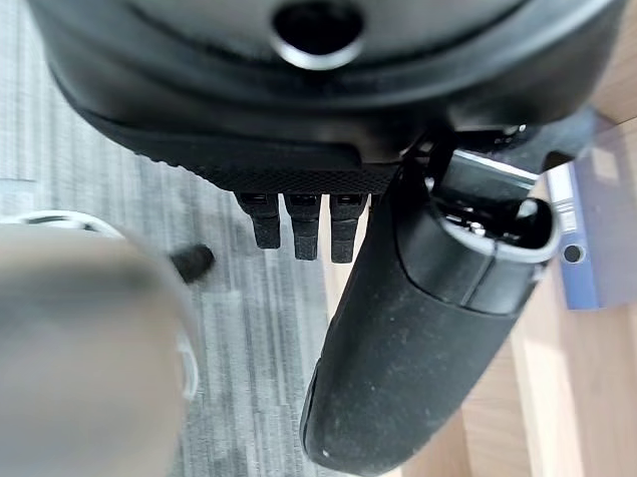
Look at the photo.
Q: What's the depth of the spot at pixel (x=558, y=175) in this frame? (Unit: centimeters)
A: 41.6 cm
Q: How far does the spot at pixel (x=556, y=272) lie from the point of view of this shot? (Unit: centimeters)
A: 41.2 cm
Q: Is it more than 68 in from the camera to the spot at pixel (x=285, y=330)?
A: no
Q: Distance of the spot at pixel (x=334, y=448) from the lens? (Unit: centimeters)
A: 9.2 cm
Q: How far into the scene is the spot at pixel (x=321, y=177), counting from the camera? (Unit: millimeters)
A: 86 mm
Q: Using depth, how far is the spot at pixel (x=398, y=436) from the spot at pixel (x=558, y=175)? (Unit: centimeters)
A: 47.5 cm
